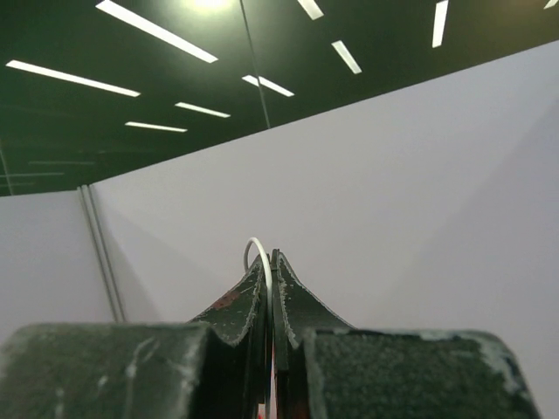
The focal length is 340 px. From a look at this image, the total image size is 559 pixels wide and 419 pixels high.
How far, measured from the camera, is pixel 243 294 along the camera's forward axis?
96mm

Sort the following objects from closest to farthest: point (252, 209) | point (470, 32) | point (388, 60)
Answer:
point (252, 209) → point (470, 32) → point (388, 60)

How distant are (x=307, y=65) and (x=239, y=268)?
9.239ft

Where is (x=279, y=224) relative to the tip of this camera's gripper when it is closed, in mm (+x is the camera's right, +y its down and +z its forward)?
(5, 9, 649)

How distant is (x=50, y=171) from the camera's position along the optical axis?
13.429 feet

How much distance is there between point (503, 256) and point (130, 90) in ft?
10.443

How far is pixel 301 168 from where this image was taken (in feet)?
2.473

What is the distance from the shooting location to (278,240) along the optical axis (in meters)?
0.806

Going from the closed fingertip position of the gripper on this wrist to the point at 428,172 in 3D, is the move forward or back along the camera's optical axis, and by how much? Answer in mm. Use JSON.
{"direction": "forward", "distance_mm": 505}

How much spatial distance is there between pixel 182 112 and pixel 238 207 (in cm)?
313.7

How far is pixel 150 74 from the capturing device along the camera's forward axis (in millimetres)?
2842

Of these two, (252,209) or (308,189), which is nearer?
(308,189)

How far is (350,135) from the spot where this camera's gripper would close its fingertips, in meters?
0.598

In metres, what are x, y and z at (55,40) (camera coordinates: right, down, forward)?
(-1.497, -1.149, 2.261)

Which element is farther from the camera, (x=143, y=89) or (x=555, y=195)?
(x=143, y=89)

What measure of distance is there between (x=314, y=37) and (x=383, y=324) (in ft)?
8.569

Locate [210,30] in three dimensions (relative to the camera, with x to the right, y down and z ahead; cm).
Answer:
(-47.8, -127.6, 237.6)

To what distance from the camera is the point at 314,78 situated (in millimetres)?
3461

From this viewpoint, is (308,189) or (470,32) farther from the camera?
(470,32)

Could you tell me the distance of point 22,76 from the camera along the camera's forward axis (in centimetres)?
252.2

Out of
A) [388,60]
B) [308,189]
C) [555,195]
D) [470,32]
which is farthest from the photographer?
[388,60]

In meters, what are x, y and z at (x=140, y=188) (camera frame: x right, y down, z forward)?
(-0.386, -0.065, 0.946)

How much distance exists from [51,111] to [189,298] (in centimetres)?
299.4

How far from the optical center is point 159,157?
15.333ft

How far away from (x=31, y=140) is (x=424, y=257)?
13.304 ft

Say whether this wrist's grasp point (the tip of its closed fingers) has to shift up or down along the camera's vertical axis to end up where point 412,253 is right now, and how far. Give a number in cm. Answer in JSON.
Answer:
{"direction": "down", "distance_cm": 6.3}

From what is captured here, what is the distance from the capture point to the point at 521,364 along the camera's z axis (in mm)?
647
